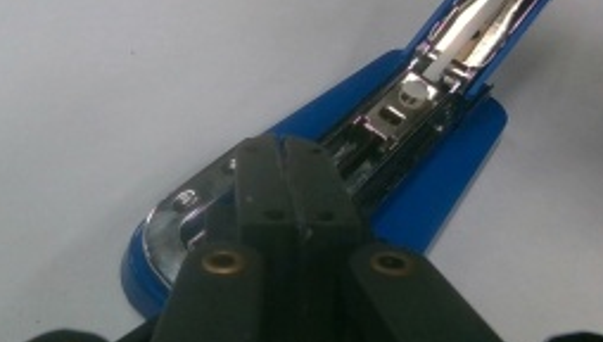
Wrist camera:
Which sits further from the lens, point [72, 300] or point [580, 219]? point [580, 219]
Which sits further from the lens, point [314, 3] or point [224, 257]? point [314, 3]
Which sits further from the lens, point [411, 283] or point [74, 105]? point [74, 105]
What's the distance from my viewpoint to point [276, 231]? 76 millimetres
